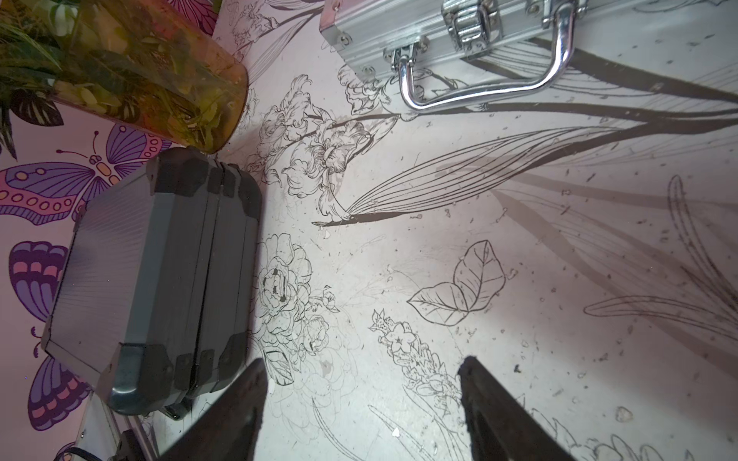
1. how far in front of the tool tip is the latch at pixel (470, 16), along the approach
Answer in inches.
5.1 inches
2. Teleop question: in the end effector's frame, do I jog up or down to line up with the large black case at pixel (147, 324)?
down
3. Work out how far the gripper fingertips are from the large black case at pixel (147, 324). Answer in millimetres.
203 millimetres
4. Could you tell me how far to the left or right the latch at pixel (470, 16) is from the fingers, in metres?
0.064 metres to the right
